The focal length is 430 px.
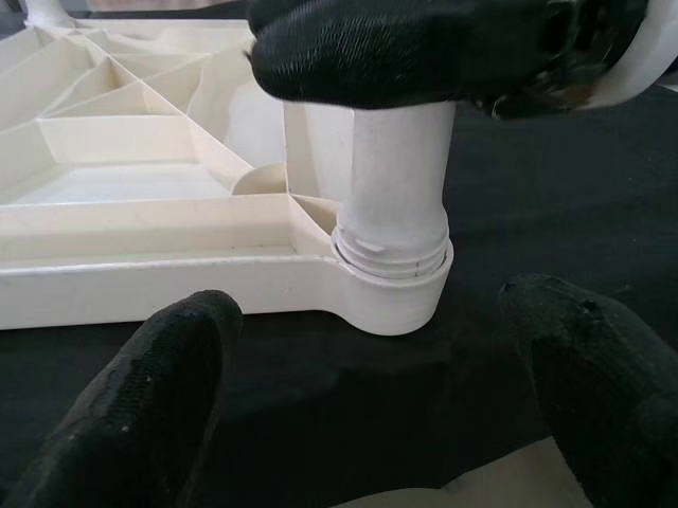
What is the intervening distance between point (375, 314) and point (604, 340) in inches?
5.71

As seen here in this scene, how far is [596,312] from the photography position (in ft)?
0.24

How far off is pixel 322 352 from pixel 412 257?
0.217 feet

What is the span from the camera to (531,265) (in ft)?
0.86

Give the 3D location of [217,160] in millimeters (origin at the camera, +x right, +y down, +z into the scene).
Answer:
(-88, -64, 303)

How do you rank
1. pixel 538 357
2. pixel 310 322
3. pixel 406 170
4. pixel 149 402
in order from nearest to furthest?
pixel 149 402 < pixel 538 357 < pixel 406 170 < pixel 310 322

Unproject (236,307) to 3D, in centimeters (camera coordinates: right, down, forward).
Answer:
(-2.5, 1.3, 10.3)

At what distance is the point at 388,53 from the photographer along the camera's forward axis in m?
0.07

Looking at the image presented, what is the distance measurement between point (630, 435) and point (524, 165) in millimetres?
330

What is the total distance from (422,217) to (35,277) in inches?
6.59

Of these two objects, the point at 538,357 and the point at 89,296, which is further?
the point at 89,296

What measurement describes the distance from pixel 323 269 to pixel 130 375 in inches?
5.54

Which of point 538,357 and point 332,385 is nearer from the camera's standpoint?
point 538,357

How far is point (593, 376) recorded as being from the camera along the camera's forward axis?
6.7 centimetres

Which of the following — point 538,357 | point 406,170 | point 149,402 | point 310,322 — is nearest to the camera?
point 149,402

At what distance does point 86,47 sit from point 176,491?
546 mm

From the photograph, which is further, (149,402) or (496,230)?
(496,230)

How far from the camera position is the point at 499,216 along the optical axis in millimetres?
300

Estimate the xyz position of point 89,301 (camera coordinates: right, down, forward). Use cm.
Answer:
(-11.6, 2.2, 19.9)

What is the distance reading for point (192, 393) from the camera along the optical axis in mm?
72

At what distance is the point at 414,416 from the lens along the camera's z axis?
0.21m

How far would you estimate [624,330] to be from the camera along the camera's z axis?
68 millimetres

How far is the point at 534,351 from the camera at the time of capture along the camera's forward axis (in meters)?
0.08
